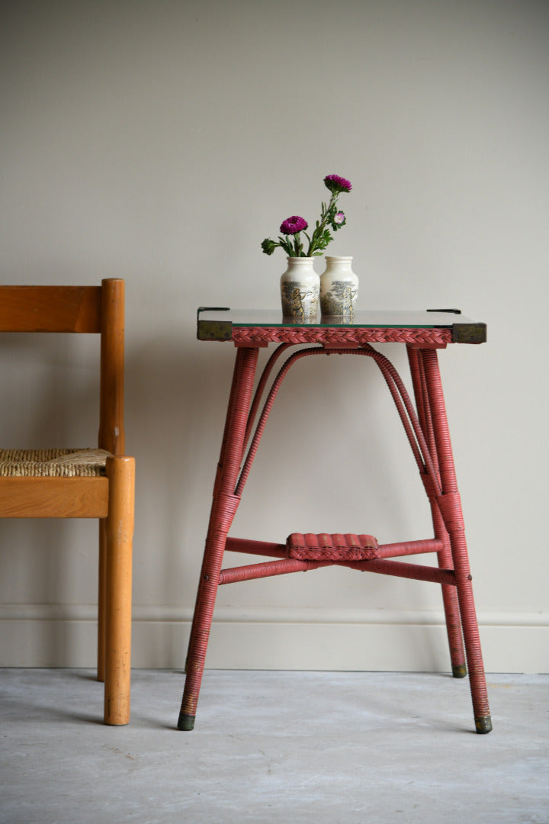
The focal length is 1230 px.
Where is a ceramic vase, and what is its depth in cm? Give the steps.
Position in the image: (300, 291)
Opposite edges: (299, 257), (300, 322)
Size in pixels = √((300 − 299)² + (322 − 257)²) = 65 px
Real size ≈ 10.6 cm
Distance from the camera = focal length × real size / size in pixels = 1230 × 10.6 / 65 = 200.6 cm
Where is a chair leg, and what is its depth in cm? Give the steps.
Position in the image: (120, 589)
Opposite edges: (117, 722), (122, 458)
Size in pixels = √((122 − 117)² + (722 − 458)²) = 264 px
Real size ≈ 41.8 cm
Distance from the camera = focal length × real size / size in pixels = 1230 × 41.8 / 264 = 194.8 cm
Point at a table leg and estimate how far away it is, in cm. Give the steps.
Position in the image: (219, 526)
Opposite edges: (184, 727), (249, 348)
Size in pixels = √((249 − 184)² + (727 − 348)²) = 385 px
Real size ≈ 61.6 cm
Distance from the camera = focal length × real size / size in pixels = 1230 × 61.6 / 385 = 196.8 cm
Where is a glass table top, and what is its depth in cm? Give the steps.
Position in the image: (361, 319)
Opposite edges: (197, 321), (484, 323)
Size in pixels = √((484 − 197)² + (323 − 321)²) = 287 px
Real size ≈ 46.3 cm
Distance from the camera = focal length × real size / size in pixels = 1230 × 46.3 / 287 = 198.4 cm
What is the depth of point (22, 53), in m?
2.238
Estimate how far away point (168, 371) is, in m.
2.279
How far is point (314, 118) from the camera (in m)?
2.251
